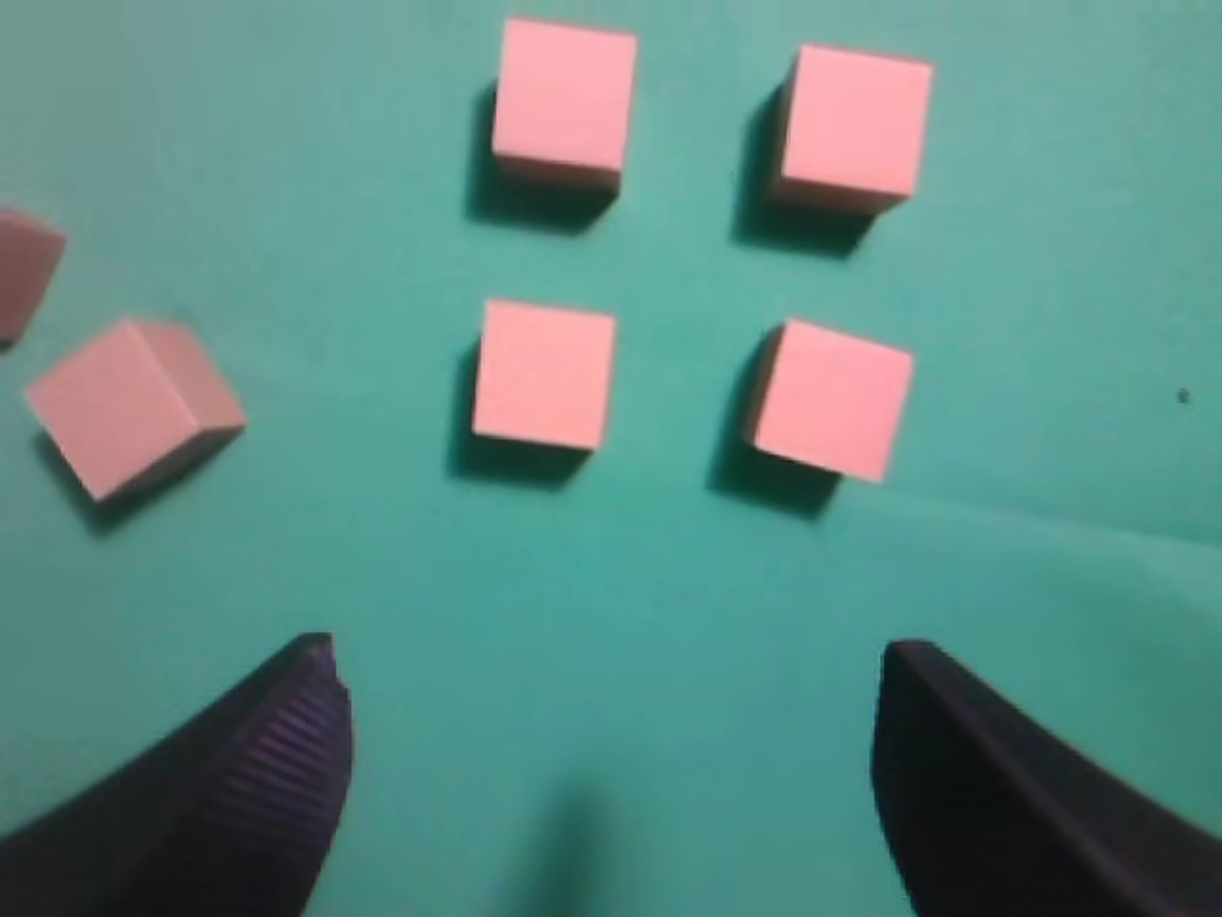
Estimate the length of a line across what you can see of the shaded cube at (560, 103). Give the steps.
True span ≈ 3.1 cm
Endpoints: (497, 95), (629, 112)
Span in the image = √((629 - 497)² + (112 - 95)²) = 133 px
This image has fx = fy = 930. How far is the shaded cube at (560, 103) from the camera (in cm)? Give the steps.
Distance = focal length · true span / span in the image = 930 · 3.1 / 133 = 21.7 cm
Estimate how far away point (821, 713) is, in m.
0.254
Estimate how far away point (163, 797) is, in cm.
7.9
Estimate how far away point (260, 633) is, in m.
0.252
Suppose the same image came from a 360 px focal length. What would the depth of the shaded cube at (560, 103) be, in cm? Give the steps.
Distance = focal length · true span / span in the image = 360 · 3.1 / 133 = 8.4 cm
